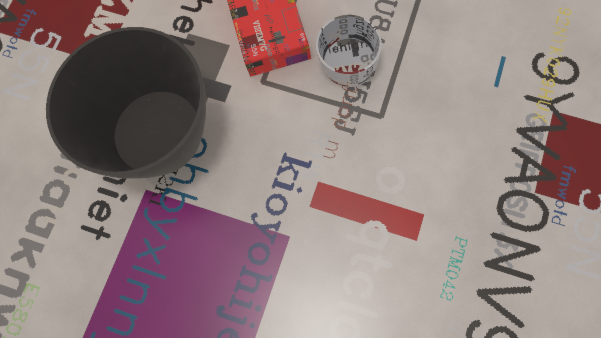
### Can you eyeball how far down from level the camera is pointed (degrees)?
74

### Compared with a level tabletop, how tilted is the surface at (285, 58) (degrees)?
90

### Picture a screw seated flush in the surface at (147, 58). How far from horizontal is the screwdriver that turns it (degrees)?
14

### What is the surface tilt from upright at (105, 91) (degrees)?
15

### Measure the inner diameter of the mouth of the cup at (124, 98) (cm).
8.4

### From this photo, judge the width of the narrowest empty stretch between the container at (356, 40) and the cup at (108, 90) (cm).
7.4

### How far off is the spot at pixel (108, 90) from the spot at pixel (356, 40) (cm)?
16.3

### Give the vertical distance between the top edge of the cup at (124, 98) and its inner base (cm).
6.0

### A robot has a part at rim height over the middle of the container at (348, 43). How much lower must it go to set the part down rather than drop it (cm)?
2.6

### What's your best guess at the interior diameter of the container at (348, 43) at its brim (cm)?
3.8

